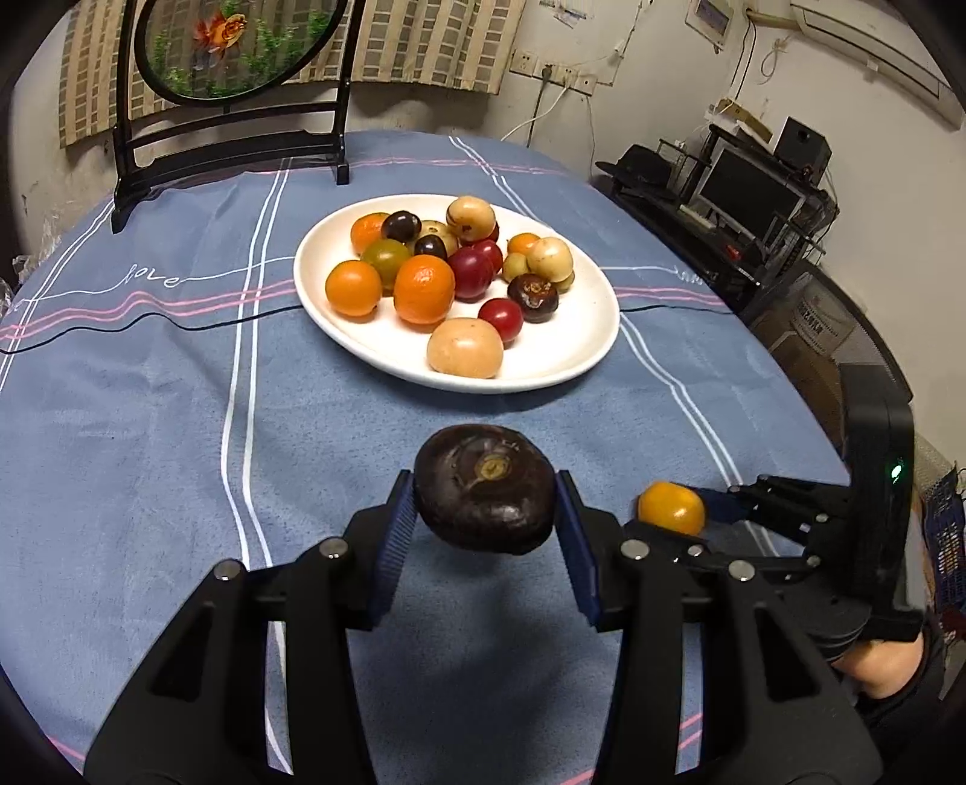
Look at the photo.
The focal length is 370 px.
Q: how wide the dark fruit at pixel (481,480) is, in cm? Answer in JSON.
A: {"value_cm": 4.4}
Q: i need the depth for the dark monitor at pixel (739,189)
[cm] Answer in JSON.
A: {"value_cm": 105.5}
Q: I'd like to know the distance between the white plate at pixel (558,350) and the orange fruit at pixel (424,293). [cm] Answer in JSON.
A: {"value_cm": 10.8}
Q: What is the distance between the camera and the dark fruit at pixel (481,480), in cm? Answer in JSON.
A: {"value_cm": 10.6}
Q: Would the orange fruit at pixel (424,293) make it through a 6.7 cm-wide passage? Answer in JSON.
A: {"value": true}
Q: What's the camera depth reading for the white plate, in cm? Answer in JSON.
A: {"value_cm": 27.1}
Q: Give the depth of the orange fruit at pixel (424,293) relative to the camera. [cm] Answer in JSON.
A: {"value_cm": 22.6}
